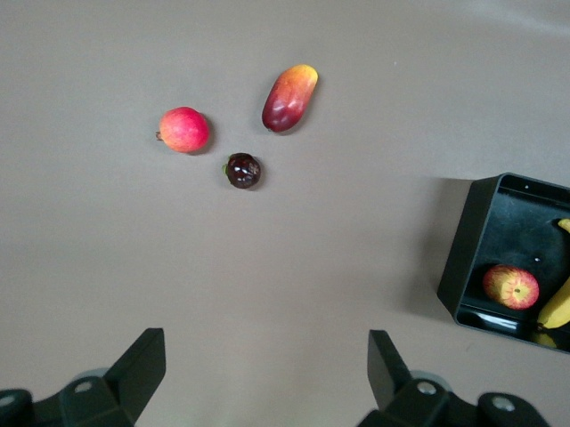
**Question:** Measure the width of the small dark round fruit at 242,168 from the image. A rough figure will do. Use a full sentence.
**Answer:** The span of the small dark round fruit at 242,168 from edge to edge is 2 inches.

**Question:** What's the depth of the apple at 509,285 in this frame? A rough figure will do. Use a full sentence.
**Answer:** The camera's distance to the apple at 509,285 comes out to 22 inches.

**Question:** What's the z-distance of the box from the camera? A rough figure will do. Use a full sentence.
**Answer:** In this image, the depth of the box is roughly 24 inches.

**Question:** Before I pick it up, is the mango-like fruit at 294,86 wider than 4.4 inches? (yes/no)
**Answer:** no

